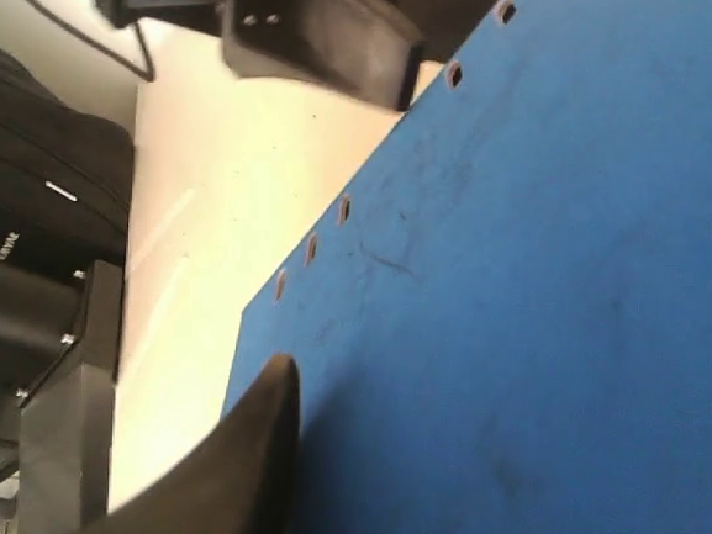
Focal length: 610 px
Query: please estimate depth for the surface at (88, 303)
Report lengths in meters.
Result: 0.497 m
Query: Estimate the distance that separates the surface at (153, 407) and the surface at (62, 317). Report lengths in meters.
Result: 0.128 m
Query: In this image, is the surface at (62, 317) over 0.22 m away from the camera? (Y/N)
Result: Y
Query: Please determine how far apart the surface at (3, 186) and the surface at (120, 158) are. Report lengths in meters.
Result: 0.151 m
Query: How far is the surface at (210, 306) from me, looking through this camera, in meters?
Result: 0.409 m
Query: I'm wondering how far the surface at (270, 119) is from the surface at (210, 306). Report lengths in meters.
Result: 0.150 m
